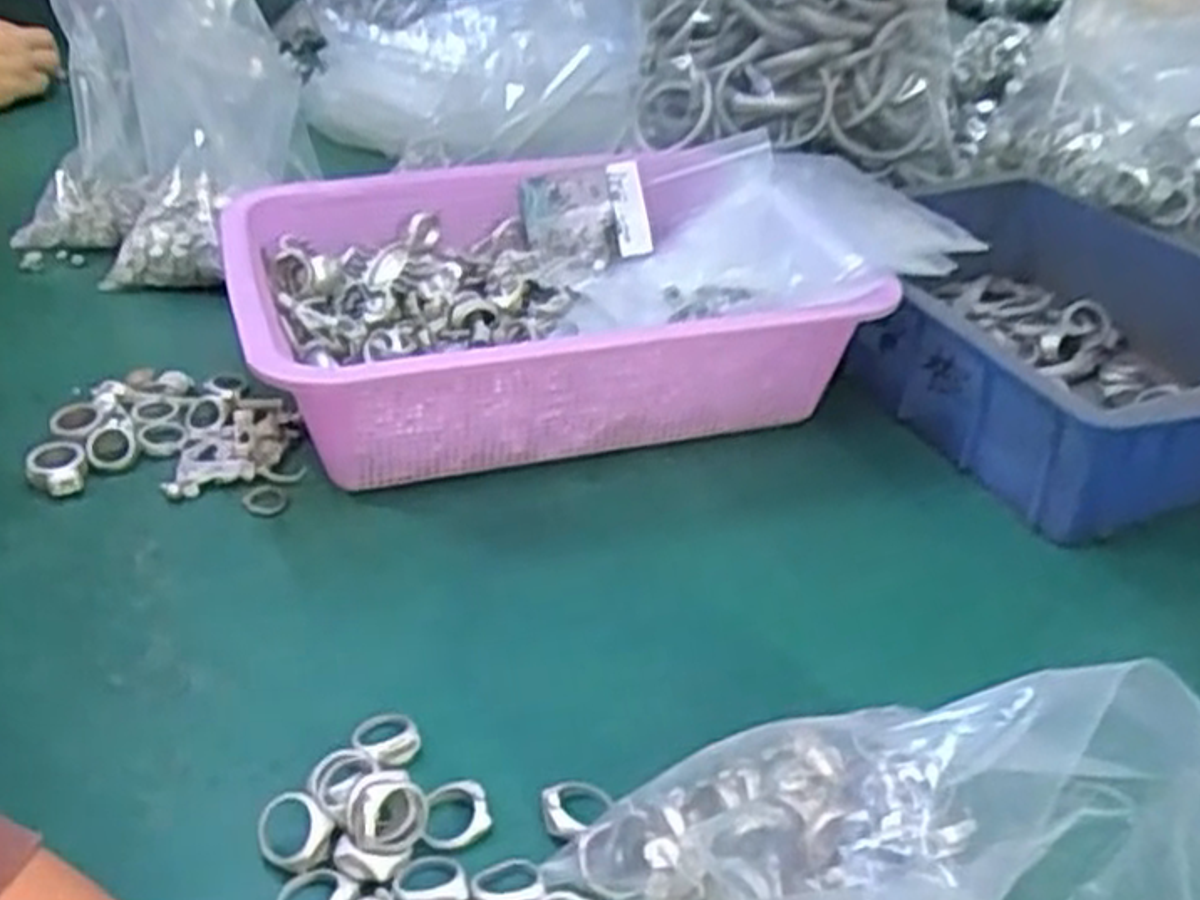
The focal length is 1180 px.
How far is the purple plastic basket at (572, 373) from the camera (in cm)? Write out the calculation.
Opposite edges: (241, 352), (898, 279)
True size: about 34.1 cm
Apparent size = sqrt((898 - 241)^2 + (352 - 279)^2) = 661 px
Depth = focal length * true size / apparent size = 1180 * 34.1 / 661 = 60.9 cm
